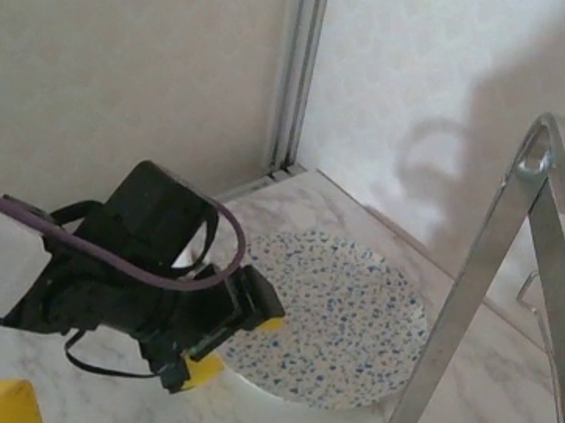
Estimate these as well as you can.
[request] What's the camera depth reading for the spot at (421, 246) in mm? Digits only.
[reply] 813
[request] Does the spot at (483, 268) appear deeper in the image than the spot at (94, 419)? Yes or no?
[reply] No
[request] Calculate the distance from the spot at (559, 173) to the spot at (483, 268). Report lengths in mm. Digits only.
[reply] 137
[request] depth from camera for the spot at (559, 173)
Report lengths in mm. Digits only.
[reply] 257
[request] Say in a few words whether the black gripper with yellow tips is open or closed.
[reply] It's open.
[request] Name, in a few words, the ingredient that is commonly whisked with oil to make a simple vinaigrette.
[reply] Vinegar
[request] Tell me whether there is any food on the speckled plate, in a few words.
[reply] No, there isn't.
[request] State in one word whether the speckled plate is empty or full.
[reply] Empty
